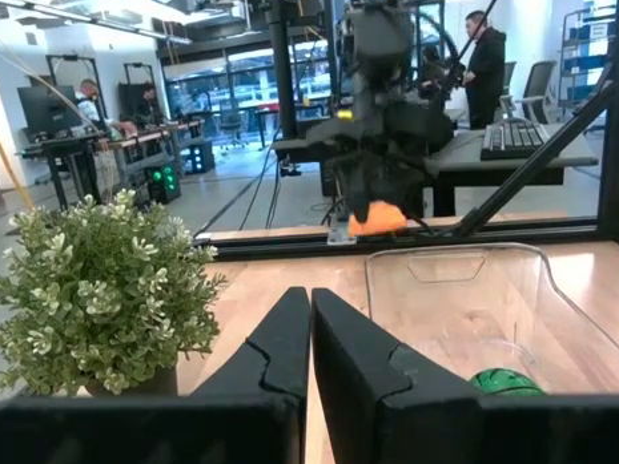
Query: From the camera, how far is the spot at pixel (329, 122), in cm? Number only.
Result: 45.9
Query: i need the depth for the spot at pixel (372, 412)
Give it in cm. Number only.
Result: 6.2
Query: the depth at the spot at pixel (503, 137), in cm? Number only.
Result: 114.4
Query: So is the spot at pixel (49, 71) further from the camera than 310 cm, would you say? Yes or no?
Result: yes
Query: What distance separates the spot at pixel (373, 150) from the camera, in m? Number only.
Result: 0.482
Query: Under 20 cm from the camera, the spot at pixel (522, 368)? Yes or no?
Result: no
